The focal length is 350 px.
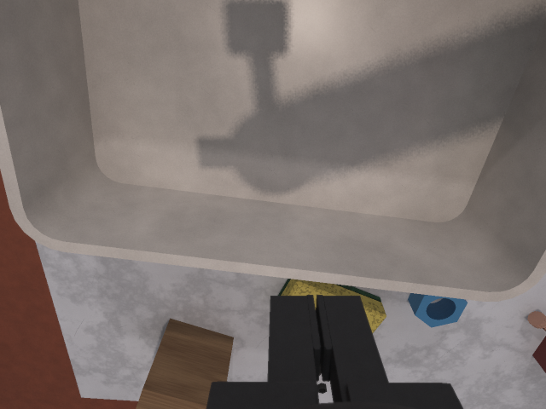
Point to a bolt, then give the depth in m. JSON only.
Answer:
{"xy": [537, 319], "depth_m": 0.321}

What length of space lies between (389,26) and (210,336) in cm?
30.2

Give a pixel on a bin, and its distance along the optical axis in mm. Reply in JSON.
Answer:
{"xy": [284, 137], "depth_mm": 257}

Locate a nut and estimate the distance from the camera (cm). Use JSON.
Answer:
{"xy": [437, 309], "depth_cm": 32.0}

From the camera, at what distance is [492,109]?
0.244 meters

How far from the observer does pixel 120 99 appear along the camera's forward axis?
248mm

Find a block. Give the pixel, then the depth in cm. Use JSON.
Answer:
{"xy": [186, 367], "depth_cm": 30.8}

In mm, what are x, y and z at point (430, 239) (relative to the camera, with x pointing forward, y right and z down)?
(260, 116, 25)

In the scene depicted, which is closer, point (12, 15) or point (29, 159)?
point (12, 15)

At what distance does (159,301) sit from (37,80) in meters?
0.216

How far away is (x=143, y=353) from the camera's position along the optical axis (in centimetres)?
37.0

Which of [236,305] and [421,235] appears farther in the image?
[236,305]

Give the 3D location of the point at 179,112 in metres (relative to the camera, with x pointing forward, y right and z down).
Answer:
(0.251, -0.066, -0.065)

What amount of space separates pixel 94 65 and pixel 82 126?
42 millimetres

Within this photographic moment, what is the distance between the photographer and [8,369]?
1.723 metres

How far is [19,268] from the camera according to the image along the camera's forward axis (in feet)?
4.719

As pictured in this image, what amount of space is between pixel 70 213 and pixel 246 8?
17.0cm

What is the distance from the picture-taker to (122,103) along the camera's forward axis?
0.250 meters

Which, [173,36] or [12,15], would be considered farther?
[173,36]

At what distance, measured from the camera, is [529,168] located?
0.217 meters

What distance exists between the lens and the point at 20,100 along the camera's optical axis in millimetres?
182
